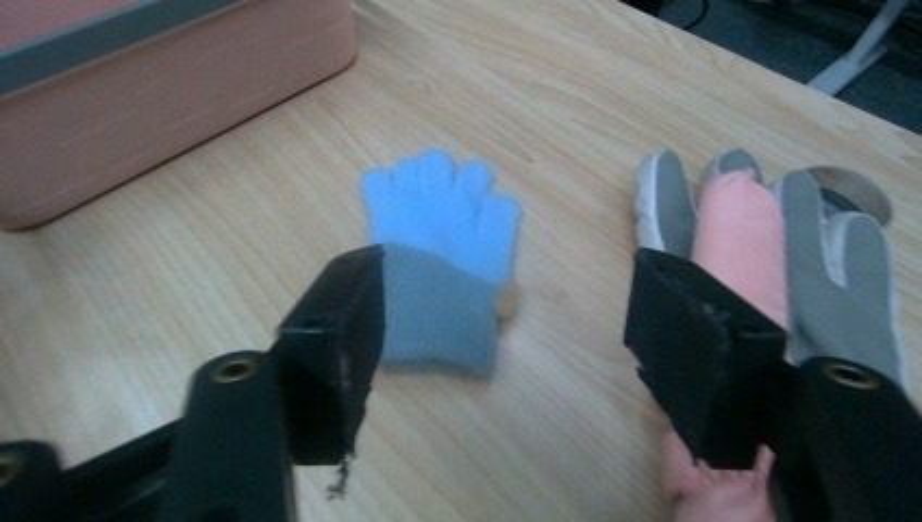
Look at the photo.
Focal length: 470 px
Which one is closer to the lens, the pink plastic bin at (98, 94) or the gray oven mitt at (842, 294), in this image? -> That would be the gray oven mitt.
